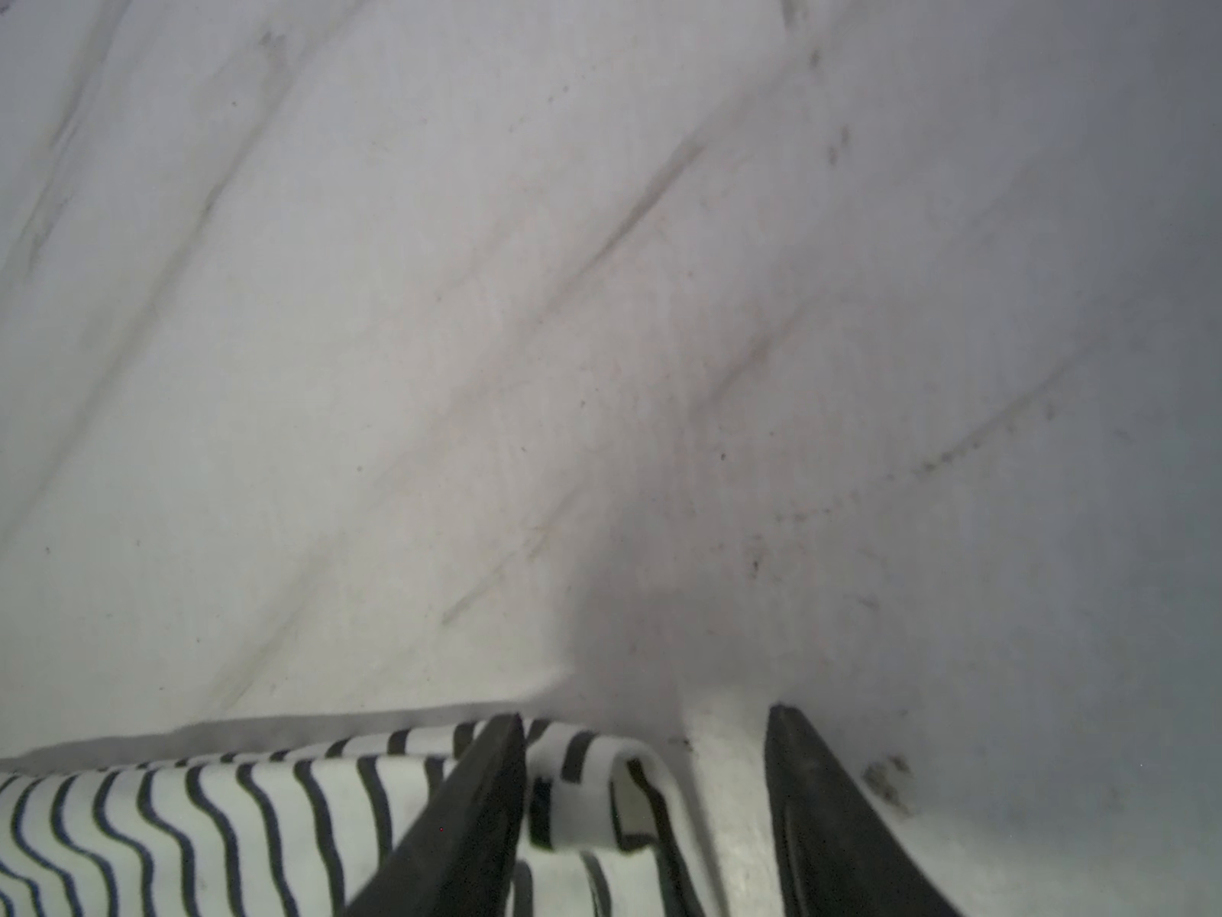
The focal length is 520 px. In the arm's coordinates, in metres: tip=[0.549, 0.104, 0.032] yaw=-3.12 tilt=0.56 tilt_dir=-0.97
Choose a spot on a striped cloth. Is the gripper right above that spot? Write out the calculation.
Striped cloth: pixel (243, 835)
Going straight down, the gripper lands at: (651, 711)
Gap right in the picture ≈ -0.108 m
Gap up in the picture ≈ -0.044 m
Picture right, in the arm's axes = (cos(yaw), sin(yaw)) = (cos(-3.12), sin(-3.12)) = (-1.000, -0.022)
Picture up, in the arm's axes = (-sin(yaw), cos(yaw)) = (0.022, -1.000)
Move = gap right * picture right + gap up * picture up = -0.108 * (-1.000, -0.022) + (-0.044) * (0.022, -1.000) = (0.107, 0.046) m
Target = tip + move = (0.549, 0.104) + (0.107, 0.046) = (0.656, 0.150) m
Distance to move = sqrt(0.107^2 + 0.046^2) = 0.116 m
Lined up (within 0.02 m)? 0.116 >= 0.02, so no
